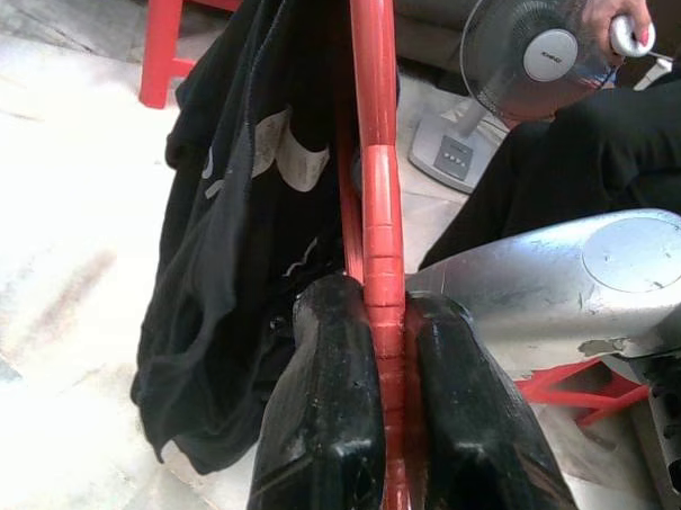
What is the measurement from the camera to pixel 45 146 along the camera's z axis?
0.919 m

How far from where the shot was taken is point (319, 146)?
16.6 cm

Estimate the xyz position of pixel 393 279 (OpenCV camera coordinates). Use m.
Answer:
(0.010, 0.005, 0.085)

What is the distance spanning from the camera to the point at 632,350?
25.8cm

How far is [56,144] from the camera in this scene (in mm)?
928

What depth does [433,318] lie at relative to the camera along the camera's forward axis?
0.074 m

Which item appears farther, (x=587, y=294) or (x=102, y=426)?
(x=102, y=426)

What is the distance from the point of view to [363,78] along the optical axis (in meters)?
0.089

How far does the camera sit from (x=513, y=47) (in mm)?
946

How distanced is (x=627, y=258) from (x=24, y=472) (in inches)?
30.43

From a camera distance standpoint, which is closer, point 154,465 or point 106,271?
point 154,465

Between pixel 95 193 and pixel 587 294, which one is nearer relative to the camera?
pixel 587 294

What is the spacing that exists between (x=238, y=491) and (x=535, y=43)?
39.15 inches

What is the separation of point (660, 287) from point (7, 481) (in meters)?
0.790

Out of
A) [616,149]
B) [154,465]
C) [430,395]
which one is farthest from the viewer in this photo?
[154,465]

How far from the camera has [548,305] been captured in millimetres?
273

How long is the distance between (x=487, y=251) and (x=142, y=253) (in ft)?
2.393

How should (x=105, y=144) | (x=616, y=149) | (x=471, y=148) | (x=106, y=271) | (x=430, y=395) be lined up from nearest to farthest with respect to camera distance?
(x=430, y=395) → (x=616, y=149) → (x=106, y=271) → (x=105, y=144) → (x=471, y=148)

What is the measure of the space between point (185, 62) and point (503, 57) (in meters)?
0.697

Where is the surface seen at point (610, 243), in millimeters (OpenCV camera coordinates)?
(161, -7, 270)

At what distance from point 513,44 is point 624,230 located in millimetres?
814

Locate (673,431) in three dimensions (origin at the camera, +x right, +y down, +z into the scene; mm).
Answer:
(179, 95, 244)

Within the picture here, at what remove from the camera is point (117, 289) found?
2.676 feet
